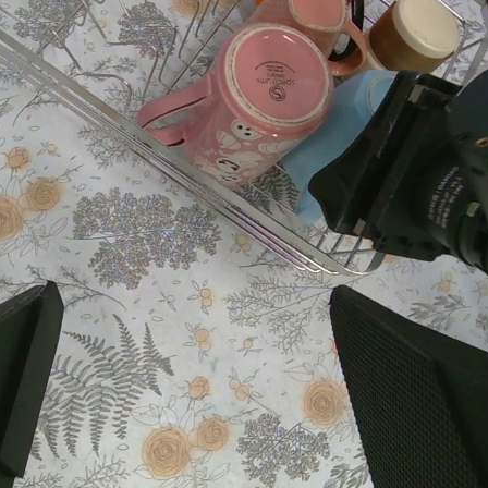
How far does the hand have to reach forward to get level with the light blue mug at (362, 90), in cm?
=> approx. 21.2 cm
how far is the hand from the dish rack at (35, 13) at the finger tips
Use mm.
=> approx. 394 mm
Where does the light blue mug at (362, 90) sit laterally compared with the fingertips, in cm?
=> 11.9 cm right
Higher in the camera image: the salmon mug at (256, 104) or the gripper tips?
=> the salmon mug at (256, 104)
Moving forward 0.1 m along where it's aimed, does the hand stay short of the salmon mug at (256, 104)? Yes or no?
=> yes
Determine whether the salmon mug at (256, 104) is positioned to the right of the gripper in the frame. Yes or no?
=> yes
